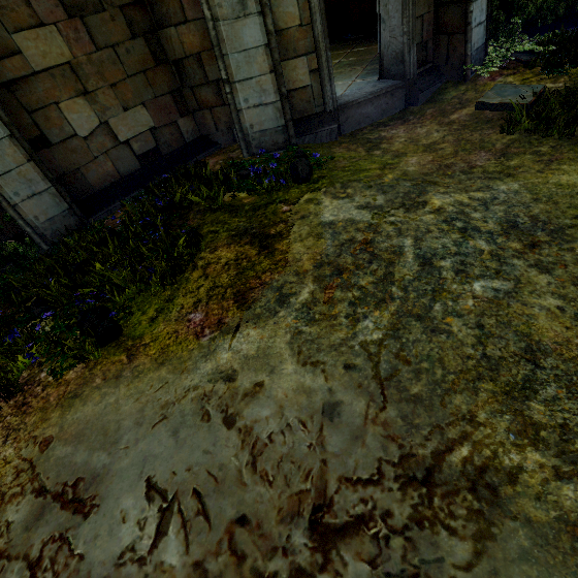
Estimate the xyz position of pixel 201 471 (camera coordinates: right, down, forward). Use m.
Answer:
(-0.60, 1.26, 2.33)

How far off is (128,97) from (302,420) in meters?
6.06

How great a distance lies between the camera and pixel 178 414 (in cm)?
268

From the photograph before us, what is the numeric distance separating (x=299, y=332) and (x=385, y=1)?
6.77 metres

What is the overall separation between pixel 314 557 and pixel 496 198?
4.05 meters

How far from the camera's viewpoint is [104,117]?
551 cm

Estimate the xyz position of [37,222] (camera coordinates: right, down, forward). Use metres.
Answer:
(-3.74, -1.00, 4.97)

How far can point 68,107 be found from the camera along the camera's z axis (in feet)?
16.9

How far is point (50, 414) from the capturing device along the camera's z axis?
2956mm

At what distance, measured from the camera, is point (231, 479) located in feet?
7.38

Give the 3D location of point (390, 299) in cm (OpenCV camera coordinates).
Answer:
(93, 10, 301)

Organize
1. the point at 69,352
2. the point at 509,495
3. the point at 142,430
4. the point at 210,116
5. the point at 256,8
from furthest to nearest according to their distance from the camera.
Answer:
the point at 210,116 > the point at 256,8 > the point at 69,352 > the point at 142,430 > the point at 509,495

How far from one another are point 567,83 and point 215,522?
25.8 feet

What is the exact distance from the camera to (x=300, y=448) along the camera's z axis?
2286 mm

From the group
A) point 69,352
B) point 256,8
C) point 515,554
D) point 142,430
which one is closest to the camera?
point 515,554

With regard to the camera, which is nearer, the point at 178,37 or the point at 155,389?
the point at 155,389

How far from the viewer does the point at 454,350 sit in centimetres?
253

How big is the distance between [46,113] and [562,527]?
7168 millimetres

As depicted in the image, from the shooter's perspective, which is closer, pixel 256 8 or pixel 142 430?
pixel 142 430

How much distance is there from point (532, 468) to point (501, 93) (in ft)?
19.5

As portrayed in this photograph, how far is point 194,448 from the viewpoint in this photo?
8.05ft

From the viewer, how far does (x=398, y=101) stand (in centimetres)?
677

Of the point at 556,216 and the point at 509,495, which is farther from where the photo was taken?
the point at 556,216
